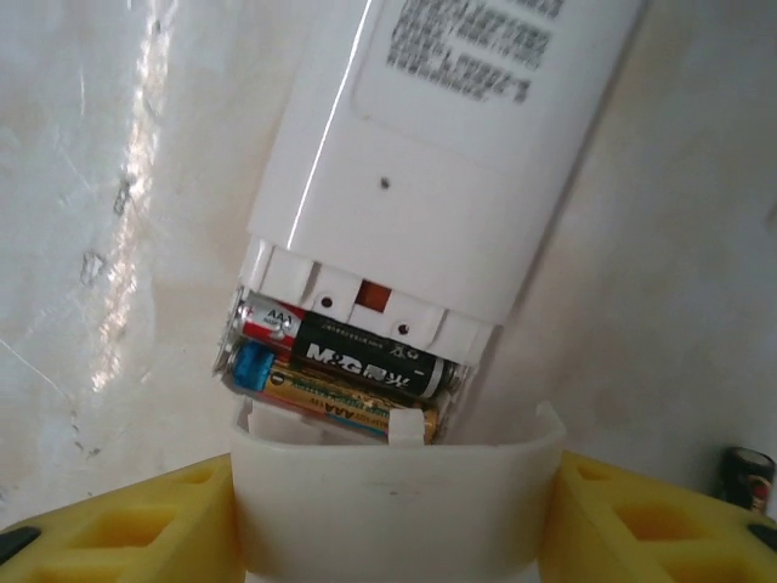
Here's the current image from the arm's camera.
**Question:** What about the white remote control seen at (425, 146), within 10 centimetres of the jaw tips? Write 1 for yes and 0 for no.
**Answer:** 1

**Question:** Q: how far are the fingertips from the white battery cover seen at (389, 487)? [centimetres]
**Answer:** 2.2

